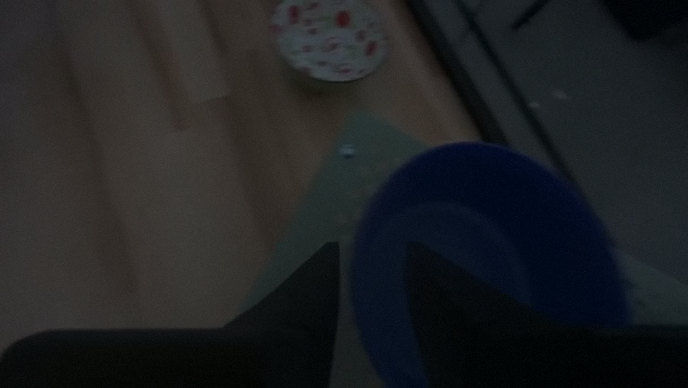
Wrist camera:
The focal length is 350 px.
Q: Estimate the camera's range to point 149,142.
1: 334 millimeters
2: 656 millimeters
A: 1
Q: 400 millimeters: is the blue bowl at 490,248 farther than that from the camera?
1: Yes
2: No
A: 2
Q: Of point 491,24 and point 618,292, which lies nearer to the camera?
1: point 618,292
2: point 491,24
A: 1
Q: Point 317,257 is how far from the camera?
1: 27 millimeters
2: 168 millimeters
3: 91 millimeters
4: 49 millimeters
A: 3
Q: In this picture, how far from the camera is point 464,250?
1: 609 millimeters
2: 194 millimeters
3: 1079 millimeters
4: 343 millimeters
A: 2
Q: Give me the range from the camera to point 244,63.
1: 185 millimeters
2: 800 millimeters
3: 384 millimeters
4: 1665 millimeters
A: 3
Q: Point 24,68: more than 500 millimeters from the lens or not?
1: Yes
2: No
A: 2
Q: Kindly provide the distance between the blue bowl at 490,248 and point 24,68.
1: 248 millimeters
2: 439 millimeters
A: 2
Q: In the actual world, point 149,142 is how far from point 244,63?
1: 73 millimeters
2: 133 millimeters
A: 2
